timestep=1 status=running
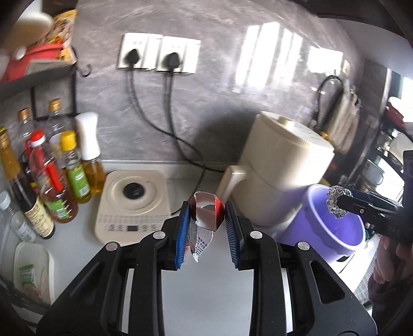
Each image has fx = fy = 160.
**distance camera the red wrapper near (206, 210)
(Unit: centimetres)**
approx. 10 centimeters

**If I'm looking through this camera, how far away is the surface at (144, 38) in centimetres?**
approx. 24 centimeters

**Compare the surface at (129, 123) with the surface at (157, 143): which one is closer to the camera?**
the surface at (129, 123)

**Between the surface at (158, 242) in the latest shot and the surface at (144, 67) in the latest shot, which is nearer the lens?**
the surface at (158, 242) in the latest shot

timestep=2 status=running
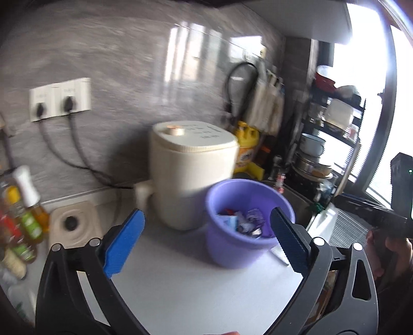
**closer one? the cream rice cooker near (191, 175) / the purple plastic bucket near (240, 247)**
the purple plastic bucket

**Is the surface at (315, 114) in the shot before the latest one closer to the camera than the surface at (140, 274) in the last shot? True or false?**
false

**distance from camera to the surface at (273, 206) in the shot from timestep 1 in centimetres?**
approx. 34 centimeters

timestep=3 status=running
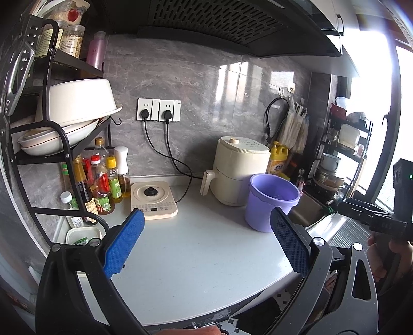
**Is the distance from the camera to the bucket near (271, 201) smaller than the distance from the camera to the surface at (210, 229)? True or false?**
true

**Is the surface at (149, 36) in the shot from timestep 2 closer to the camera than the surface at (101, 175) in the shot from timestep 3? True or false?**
true

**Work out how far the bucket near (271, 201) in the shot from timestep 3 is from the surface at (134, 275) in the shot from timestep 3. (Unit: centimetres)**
approx. 44 centimeters

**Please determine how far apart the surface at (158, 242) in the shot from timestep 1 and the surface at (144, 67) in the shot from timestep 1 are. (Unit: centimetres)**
approx. 35 centimeters

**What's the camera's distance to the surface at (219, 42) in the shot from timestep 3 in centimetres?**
approx. 49 centimeters

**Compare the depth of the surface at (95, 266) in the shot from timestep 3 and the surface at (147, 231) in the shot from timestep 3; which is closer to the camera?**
the surface at (95, 266) in the shot from timestep 3

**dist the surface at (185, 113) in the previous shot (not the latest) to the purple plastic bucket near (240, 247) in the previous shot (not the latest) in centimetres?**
approx. 43 centimeters

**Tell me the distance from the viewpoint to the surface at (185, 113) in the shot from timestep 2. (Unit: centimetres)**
approx. 51 centimeters

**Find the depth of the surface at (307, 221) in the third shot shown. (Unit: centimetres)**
approx. 77 centimeters

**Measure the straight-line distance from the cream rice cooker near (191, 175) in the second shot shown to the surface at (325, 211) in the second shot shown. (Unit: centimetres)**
approx. 66 centimeters

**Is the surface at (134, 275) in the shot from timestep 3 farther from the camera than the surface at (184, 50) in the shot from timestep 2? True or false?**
false

